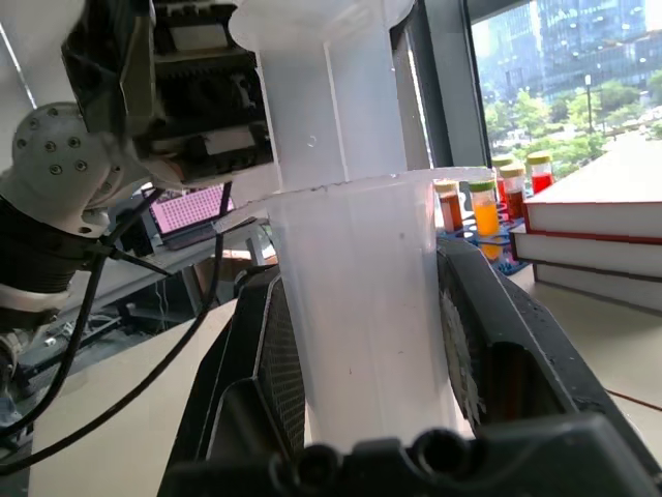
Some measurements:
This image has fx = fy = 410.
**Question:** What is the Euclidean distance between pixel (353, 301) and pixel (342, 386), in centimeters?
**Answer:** 1.9 centimeters

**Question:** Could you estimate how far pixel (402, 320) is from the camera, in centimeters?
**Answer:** 8.1 centimeters

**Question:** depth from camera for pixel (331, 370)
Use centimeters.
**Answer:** 8.4 centimeters

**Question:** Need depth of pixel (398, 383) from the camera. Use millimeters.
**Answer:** 84 millimeters

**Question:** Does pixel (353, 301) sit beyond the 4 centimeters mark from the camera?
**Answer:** yes

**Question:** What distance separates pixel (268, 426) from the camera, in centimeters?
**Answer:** 6.3 centimeters

